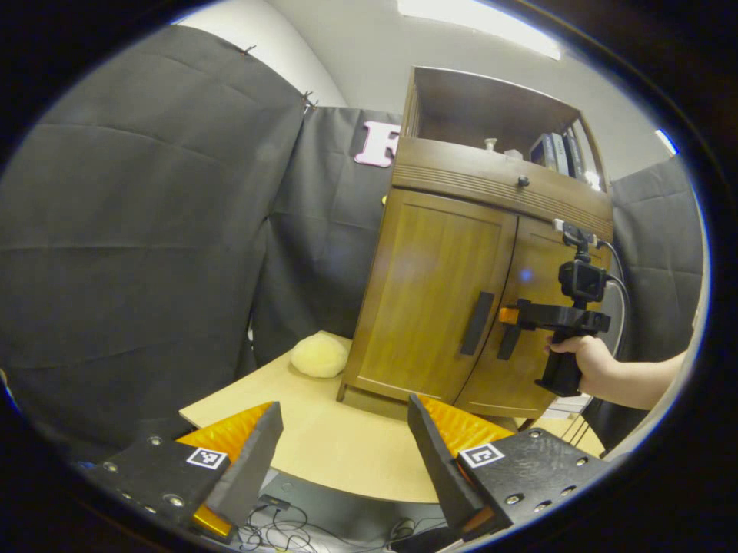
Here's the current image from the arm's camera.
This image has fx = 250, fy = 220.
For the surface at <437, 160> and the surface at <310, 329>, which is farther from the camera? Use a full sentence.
Looking at the surface at <437, 160> and the surface at <310, 329>, the one further back is the surface at <310, 329>.
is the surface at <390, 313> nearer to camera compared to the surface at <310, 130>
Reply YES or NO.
YES.
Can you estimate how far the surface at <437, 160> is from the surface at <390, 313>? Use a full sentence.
The distance separating the surface at <390, 313> and the surface at <437, 160> is roughly 43.5 centimeters.
